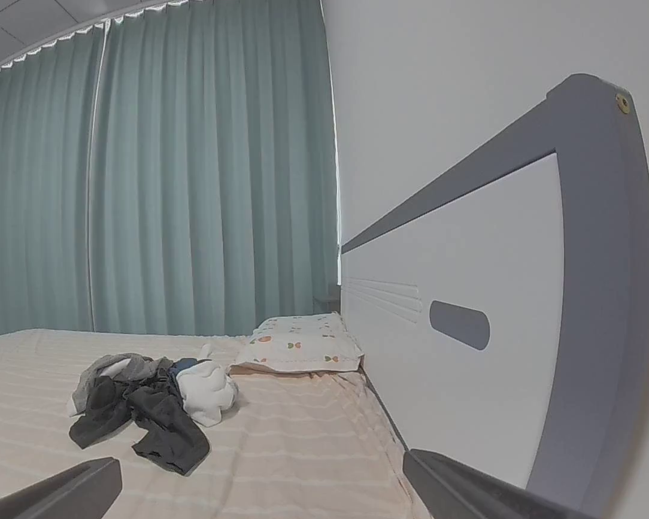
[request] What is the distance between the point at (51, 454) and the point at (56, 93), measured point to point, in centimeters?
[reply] 280.2 centimeters
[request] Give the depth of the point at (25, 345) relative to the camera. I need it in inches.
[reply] 41.6 inches or so.
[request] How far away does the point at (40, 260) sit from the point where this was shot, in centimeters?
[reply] 175.9 centimeters.
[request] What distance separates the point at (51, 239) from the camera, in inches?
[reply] About 69.8 inches from the camera.
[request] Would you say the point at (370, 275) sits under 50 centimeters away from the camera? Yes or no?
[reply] no
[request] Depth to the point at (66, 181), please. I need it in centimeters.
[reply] About 179.4 centimeters.
